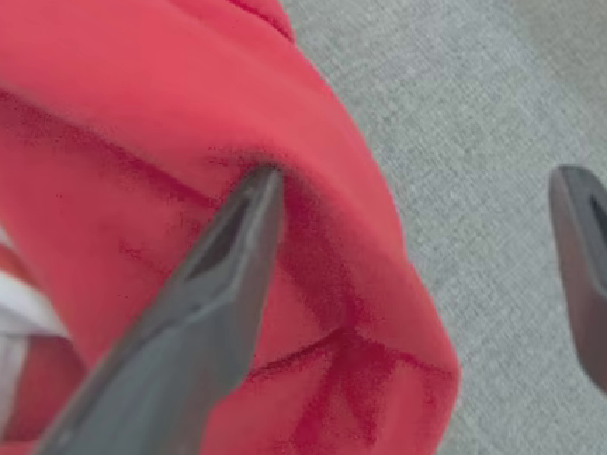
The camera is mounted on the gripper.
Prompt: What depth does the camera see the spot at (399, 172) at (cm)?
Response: Around 19.4 cm.

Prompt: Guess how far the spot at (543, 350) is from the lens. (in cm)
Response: Depth: 18.9 cm.

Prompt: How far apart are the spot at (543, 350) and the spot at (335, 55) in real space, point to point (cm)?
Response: ~10.3 cm

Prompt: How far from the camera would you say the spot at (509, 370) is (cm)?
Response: The spot at (509, 370) sits about 18.5 cm away.

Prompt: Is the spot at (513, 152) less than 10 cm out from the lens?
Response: No

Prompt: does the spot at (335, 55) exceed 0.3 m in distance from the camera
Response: No

